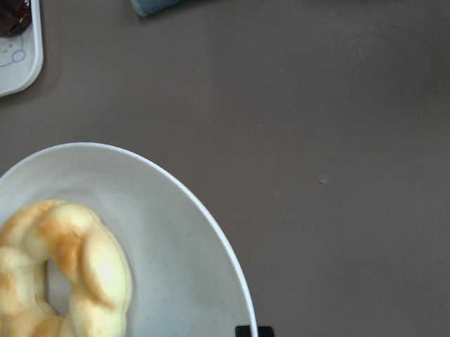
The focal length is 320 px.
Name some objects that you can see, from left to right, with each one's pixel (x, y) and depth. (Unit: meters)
1. dark glass bottle: [15, 17]; 0.325 m
2. white tray: [21, 57]; 0.334 m
3. ring-shaped bread: [83, 249]; 0.162 m

